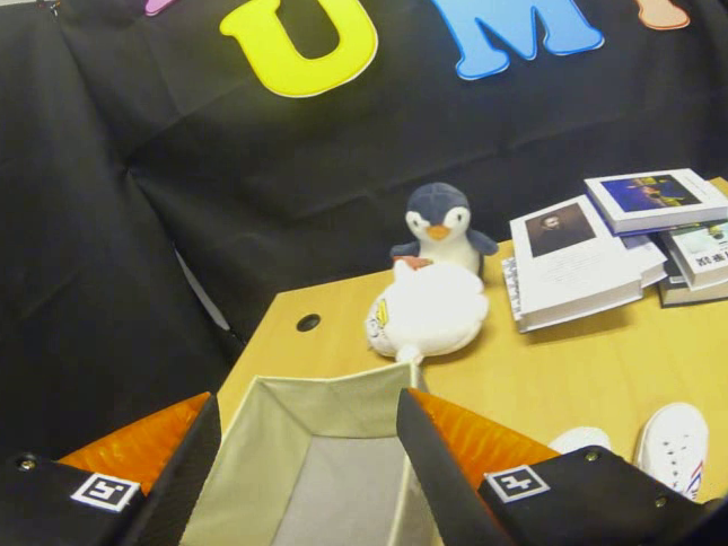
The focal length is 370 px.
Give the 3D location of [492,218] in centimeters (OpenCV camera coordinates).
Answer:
(29.9, -13.9, 81.1)

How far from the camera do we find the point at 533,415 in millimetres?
400

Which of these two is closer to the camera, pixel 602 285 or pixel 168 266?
pixel 602 285

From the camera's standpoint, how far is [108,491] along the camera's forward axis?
0.191 ft

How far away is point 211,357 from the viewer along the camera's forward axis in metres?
1.056

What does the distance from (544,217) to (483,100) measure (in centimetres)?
29.3

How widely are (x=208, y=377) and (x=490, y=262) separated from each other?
34.56 inches

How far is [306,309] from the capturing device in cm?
83.3

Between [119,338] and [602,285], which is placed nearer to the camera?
[602,285]

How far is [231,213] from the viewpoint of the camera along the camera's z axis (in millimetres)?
937

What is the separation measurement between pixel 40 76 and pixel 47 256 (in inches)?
23.95

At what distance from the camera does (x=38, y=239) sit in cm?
61.3

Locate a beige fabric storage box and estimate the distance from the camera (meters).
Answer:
[295, 420], 0.428 meters

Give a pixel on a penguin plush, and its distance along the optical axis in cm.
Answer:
(441, 230), 58.0 cm

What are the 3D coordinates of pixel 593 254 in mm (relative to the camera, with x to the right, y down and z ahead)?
(338, -25, 467)

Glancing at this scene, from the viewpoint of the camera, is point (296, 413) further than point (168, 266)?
No

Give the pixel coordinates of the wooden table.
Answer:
(645, 375)

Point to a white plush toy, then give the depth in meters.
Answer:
(427, 309), 0.516 meters

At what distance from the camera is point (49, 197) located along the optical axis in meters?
0.641

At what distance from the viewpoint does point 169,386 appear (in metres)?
0.888

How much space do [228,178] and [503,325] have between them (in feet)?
2.452
